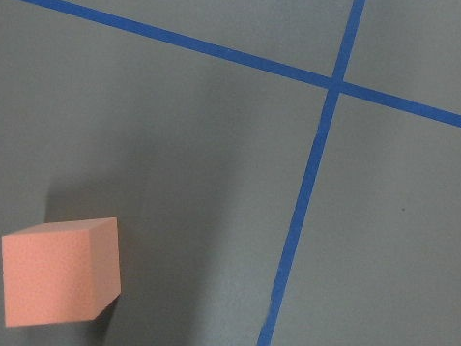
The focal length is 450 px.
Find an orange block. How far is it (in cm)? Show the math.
Location: (61, 268)
Endpoints: (2, 277), (118, 267)
Size in pixels = √((118 − 2)² + (277 − 267)²) = 116 px
Actual size ≈ 8.3 cm
Depth = focal length × actual size / size in pixels = 450 × 8.3 / 116 = 32.2 cm
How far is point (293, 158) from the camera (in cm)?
37.1
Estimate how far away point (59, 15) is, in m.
0.38
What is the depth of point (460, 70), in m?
0.38
